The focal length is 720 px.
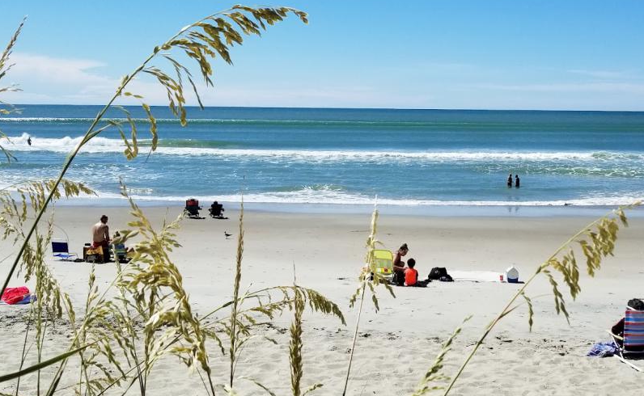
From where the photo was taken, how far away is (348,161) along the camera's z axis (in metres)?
45.6

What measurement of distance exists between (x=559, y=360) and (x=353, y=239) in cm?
1136

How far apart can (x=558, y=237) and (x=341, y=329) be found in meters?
12.2

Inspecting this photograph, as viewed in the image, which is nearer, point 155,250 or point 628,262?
point 155,250

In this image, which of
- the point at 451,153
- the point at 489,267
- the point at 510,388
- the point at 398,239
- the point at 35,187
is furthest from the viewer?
the point at 451,153

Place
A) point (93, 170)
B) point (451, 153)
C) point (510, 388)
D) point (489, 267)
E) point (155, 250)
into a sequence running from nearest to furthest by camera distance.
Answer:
point (155, 250) < point (510, 388) < point (489, 267) < point (93, 170) < point (451, 153)

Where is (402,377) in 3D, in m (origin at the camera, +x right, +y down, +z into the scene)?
(0.83, 1.86, 7.35)

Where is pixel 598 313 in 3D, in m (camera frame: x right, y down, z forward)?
(4.20, 1.76, 10.65)

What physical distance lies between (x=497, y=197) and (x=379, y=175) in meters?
9.42

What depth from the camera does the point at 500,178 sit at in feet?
117

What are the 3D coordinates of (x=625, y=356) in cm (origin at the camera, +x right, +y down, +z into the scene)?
(360, 188, 824)

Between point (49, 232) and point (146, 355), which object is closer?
point (146, 355)

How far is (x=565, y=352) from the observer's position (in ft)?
27.6

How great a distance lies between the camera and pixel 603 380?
739 centimetres

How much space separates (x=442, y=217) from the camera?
23.4m

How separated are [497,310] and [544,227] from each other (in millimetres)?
11467

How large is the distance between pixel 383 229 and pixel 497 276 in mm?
7520

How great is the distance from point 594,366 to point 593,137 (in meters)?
69.4

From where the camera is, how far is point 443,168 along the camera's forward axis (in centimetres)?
4046

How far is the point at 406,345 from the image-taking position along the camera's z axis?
863cm

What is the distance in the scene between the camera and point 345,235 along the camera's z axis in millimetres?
19954

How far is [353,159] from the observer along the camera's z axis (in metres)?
46.8

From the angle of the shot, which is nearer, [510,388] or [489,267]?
[510,388]
